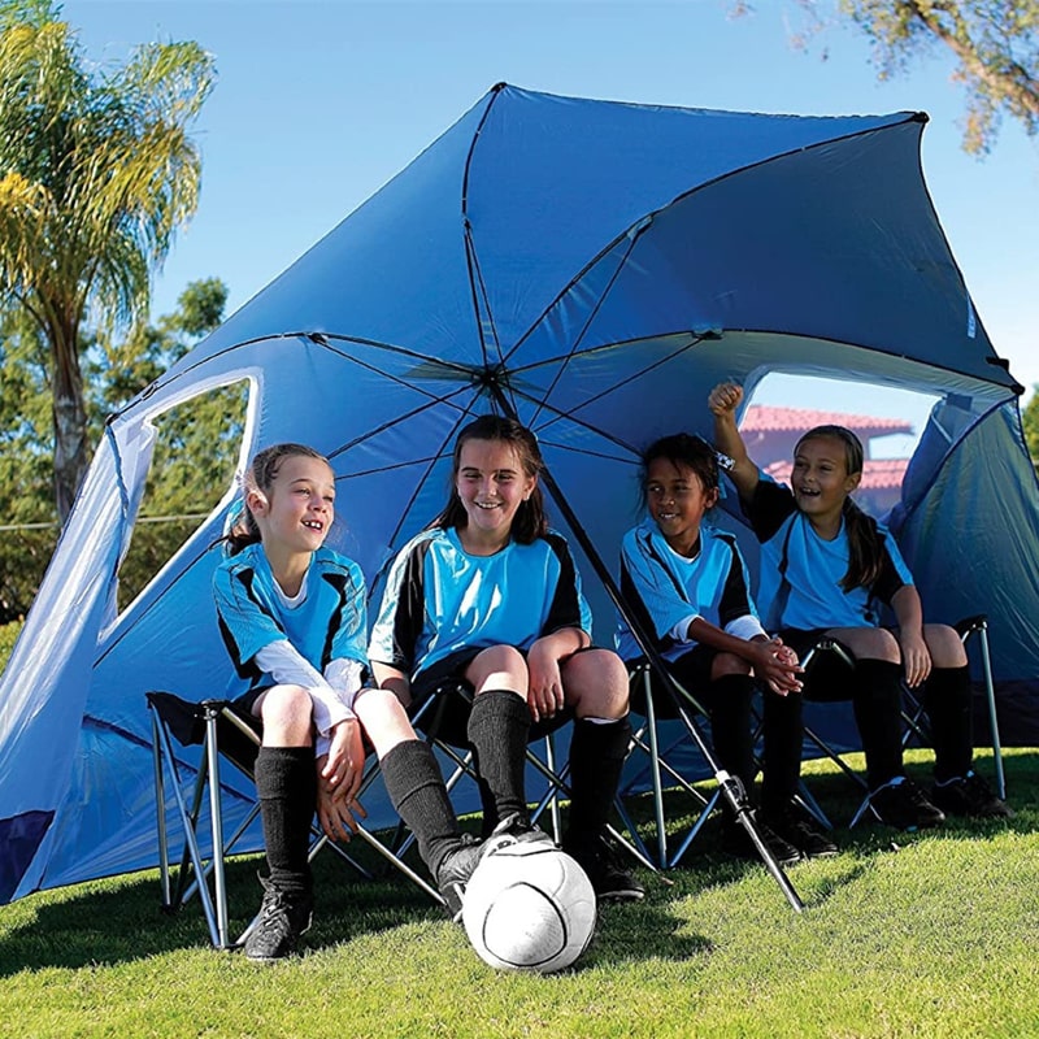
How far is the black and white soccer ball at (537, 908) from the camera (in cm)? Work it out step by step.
Edge pixels: (462, 907), (597, 907)
Actual span: about 20.0 cm
Span in pixels = 597 - 462 = 135 px
Focal length: about 1420 px
Distance from the camera = focal length * actual span / span in pixels = 1420 * 20.0 / 135 = 210.4 cm
